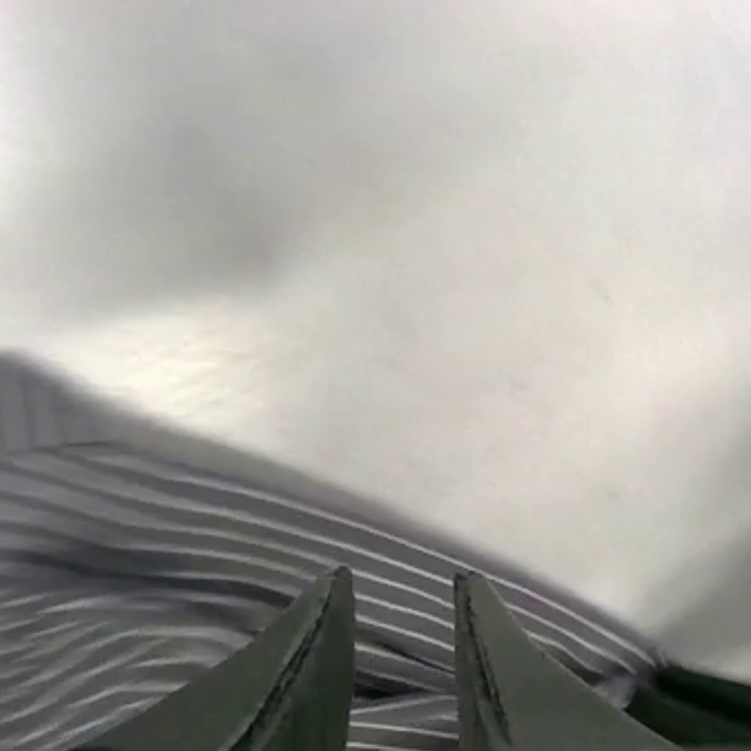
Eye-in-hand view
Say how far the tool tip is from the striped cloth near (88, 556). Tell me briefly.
0.120 meters away.
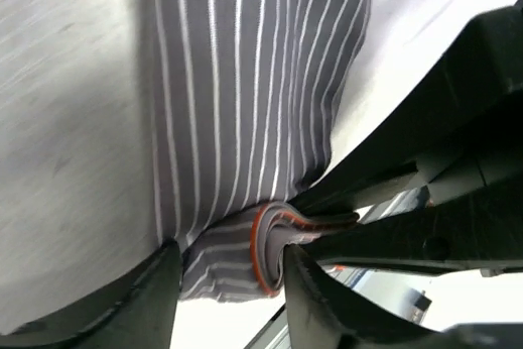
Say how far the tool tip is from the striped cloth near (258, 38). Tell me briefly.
0.074 meters away.
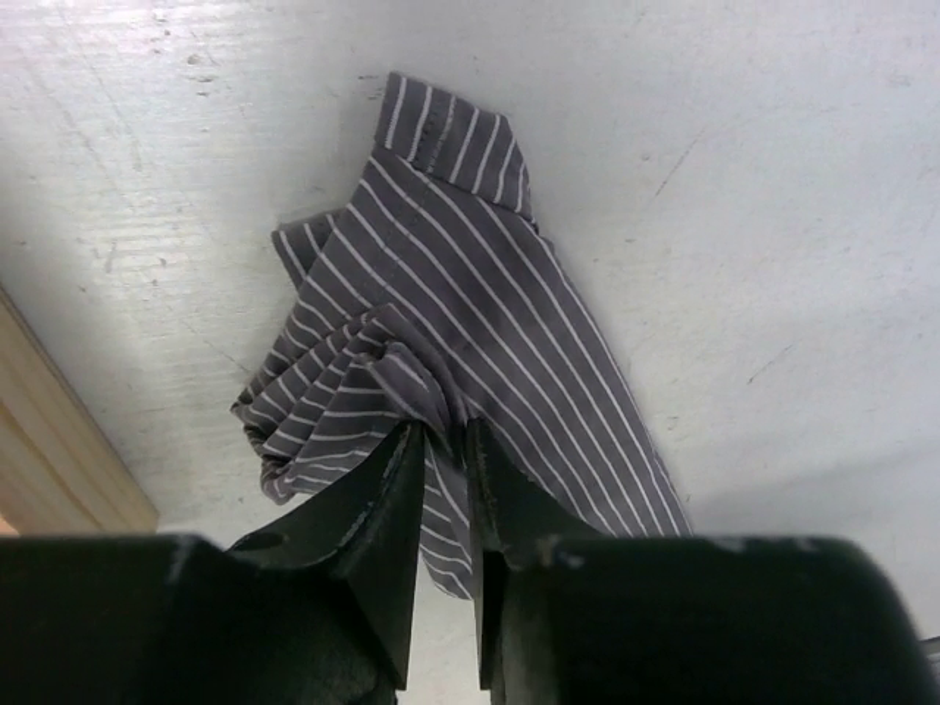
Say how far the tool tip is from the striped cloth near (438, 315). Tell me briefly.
0.041 meters away.
